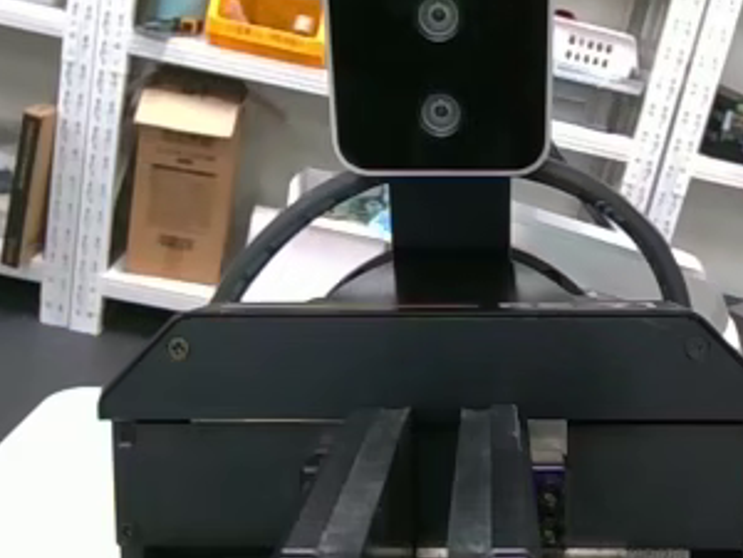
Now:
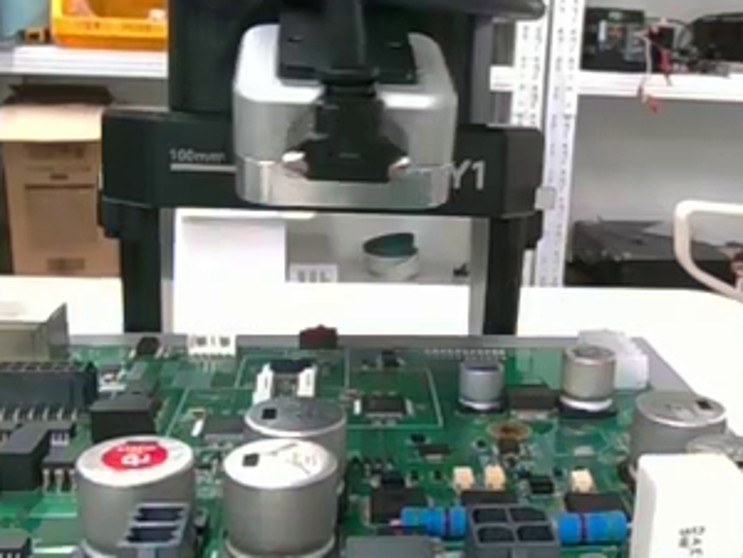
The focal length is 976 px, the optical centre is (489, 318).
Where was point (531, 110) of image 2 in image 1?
[642, 183]
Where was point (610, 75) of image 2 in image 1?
[726, 164]
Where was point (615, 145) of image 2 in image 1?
[717, 221]
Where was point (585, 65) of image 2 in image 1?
[704, 150]
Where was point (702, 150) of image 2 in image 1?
out of view
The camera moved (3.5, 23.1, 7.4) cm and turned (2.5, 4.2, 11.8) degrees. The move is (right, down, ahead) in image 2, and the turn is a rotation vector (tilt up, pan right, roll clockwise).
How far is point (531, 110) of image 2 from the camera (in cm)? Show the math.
Same point in image 1: (642, 183)
Lens distortion: small
Without the rotation = (642, 183) rotated by (-2.5, -4.2, -11.8) degrees = (543, 206)
Parallax in y = 206 - 110 = 96 px
Pixels from centre = 206 - 318 = -112 px
Depth = (focal length * move down - pixels from centre * move ahead) / parallax = (976 * 23.1 - (-112) * 7.4) / 96 = (22545.6 - (-828.8)) / 96 = 23374.4 / 96 = 243.5 cm
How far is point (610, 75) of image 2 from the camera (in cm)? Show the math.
Same point in image 1: (726, 164)
Lens distortion: small
Without the rotation = (726, 164) rotated by (-2.5, -4.2, -11.8) degrees = (619, 172)
Parallax in y = 172 - 75 = 97 px
Pixels from centre = 172 - 318 = -146 px
Depth = (focal length * move down - pixels from centre * move ahead) / parallax = (976 * 23.1 - (-146) * 7.4) / 97 = (22545.6 - (-1080.4)) / 97 = 23626 / 97 = 243.6 cm
